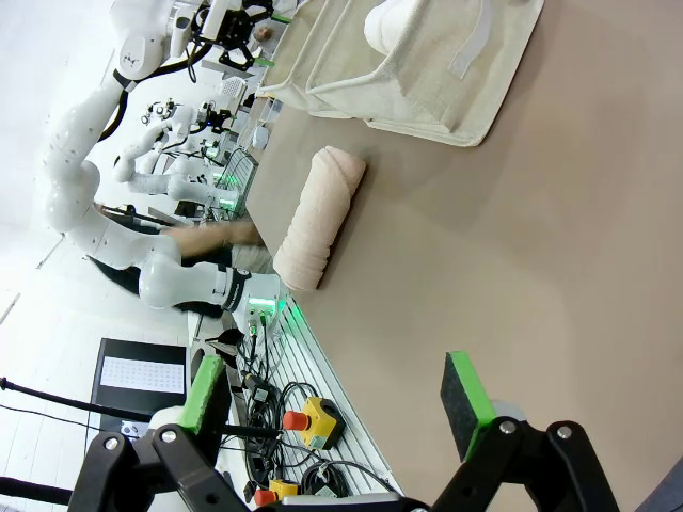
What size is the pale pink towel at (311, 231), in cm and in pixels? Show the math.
Physical size: about 21.1 cm
Edge pixels: (289, 286), (343, 152)
Size in pixels = sqrt((343 - 289)^2 + (286 - 152)^2) = 144 px
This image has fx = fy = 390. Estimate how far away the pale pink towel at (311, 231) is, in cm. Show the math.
Depth = focal length * physical size / size in pixels = 390 * 21.1 / 144 = 57.1 cm
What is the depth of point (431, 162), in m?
0.43
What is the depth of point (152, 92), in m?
3.73
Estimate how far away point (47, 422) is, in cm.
203.6
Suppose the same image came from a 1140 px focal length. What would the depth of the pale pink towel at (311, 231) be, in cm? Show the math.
Depth = focal length * physical size / size in pixels = 1140 * 21.1 / 144 = 167.0 cm
